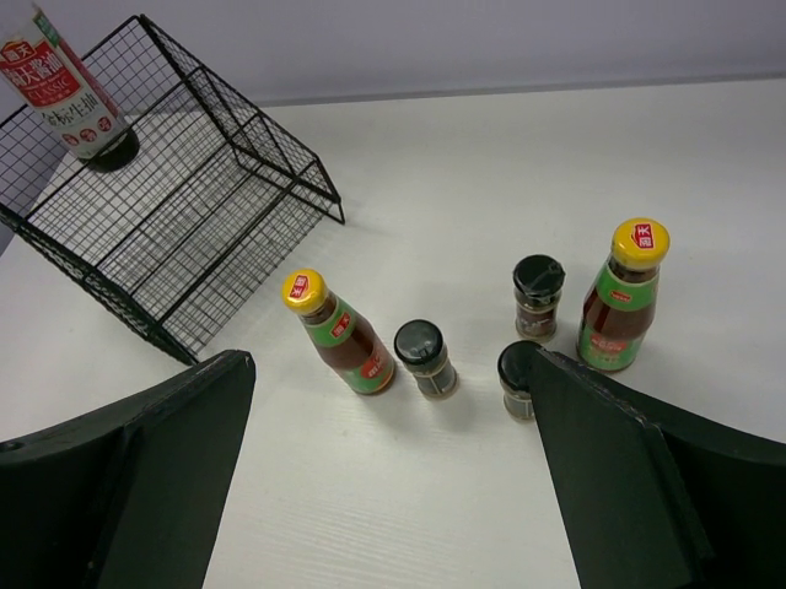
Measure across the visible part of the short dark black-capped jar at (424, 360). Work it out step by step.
Physical size ≈ 3.5 cm
Edge pixels: (407, 369), (446, 350)
Size in the image = √((446 - 407)² + (369 - 350)²) = 43 px
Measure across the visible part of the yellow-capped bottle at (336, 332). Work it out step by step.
Physical size ≈ 4.5 cm
Edge pixels: (318, 351), (357, 312)
Size in the image = √((357 - 318)² + (351 - 312)²) = 55 px
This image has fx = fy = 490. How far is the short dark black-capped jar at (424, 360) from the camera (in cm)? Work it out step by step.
Depth = focal length × physical size / size in the image = 490 × 3.5 / 43 = 39.9 cm
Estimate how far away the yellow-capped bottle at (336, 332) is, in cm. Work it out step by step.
Depth = focal length × physical size / size in the image = 490 × 4.5 / 55 = 40.1 cm
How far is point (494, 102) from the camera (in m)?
0.649
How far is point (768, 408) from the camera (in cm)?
40.1
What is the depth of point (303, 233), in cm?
62.0
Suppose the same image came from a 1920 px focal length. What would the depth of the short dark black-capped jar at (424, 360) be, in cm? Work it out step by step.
Depth = focal length × physical size / size in the image = 1920 × 3.5 / 43 = 156.3 cm
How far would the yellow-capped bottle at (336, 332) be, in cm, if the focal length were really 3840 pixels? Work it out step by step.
Depth = focal length × physical size / size in the image = 3840 × 4.5 / 55 = 314.2 cm
